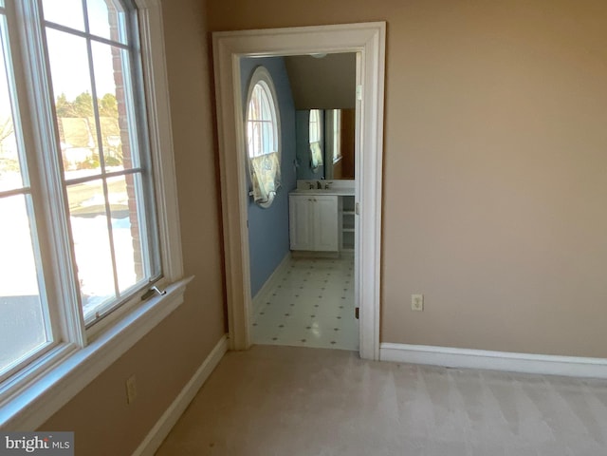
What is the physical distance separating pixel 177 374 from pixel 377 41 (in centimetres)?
209

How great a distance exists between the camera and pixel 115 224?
1.83 meters

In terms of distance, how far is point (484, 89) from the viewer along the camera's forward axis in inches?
94.3

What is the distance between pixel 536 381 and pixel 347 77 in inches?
129

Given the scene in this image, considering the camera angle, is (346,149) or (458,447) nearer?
(458,447)

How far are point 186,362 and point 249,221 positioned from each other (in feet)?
4.78

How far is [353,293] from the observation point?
399 centimetres

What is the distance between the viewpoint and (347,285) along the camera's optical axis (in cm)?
420

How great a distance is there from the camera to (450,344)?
2.73m

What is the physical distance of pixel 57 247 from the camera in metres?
1.48

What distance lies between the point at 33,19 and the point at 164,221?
0.99 m

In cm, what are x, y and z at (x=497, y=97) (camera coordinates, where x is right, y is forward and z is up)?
(106, 239, 71)

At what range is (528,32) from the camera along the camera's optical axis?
229 cm

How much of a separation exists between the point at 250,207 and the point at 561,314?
2328mm

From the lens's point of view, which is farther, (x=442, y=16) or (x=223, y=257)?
(x=223, y=257)

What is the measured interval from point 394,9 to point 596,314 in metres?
2.07

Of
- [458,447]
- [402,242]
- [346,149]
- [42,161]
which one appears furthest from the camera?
[346,149]

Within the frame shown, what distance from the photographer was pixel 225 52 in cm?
260

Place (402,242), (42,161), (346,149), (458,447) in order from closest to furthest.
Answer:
1. (42,161)
2. (458,447)
3. (402,242)
4. (346,149)

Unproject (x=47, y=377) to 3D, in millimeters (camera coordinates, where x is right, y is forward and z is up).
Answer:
(-817, 1405, -478)

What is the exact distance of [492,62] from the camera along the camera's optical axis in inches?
92.8

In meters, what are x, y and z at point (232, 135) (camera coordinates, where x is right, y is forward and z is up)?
(-0.43, 2.70, 0.57)

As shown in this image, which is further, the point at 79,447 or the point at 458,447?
the point at 458,447
